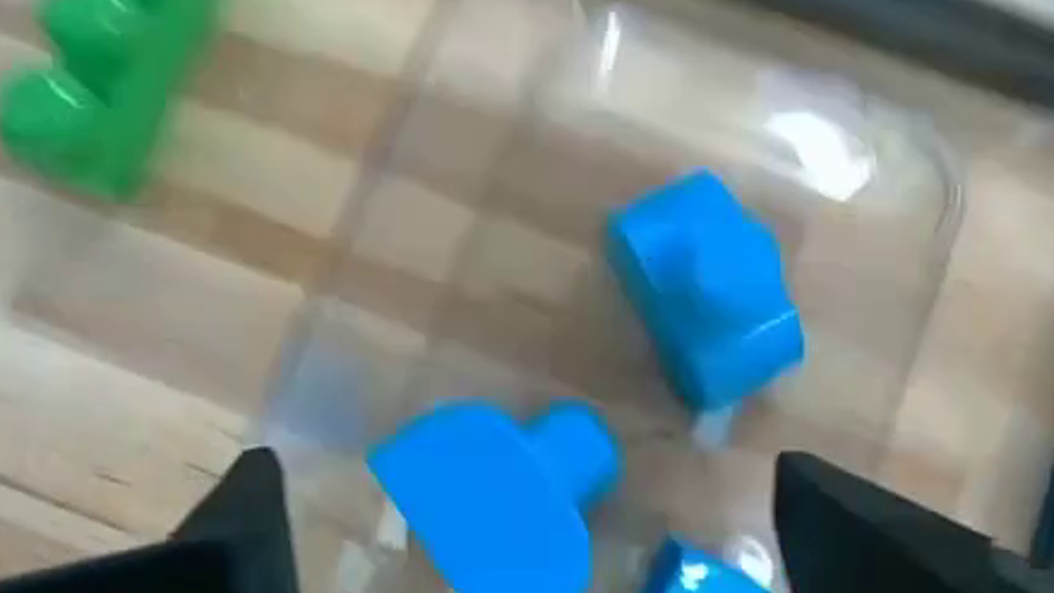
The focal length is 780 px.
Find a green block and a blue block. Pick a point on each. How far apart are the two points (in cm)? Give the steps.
Green block: pixel (126, 13), depth ≈ 22.2 cm
Blue block: pixel (493, 481), depth ≈ 20.9 cm
Gap across the image ≈ 17.0 cm
Depth gap = 22.2 − 20.9 = 1.3 cm
Straight-line distance = √(gap across the image² + depth gap²) = √(17.0² + 1.3²) = 17.0 cm
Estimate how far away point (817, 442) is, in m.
0.247
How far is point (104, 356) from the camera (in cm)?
24.4
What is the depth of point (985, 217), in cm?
25.6
